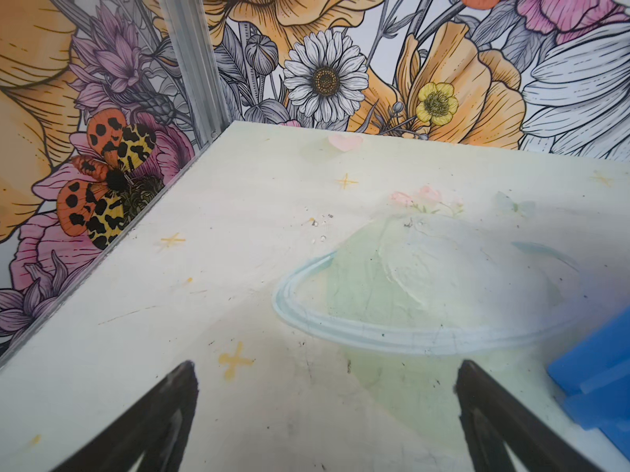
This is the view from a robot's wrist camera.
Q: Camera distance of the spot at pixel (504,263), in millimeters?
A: 233
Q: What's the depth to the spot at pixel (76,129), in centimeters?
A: 27.4
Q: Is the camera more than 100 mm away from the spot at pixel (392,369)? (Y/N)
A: Y
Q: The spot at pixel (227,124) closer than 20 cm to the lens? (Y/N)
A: N
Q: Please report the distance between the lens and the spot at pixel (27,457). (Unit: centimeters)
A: 16.0
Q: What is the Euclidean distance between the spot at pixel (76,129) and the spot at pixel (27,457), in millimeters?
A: 254
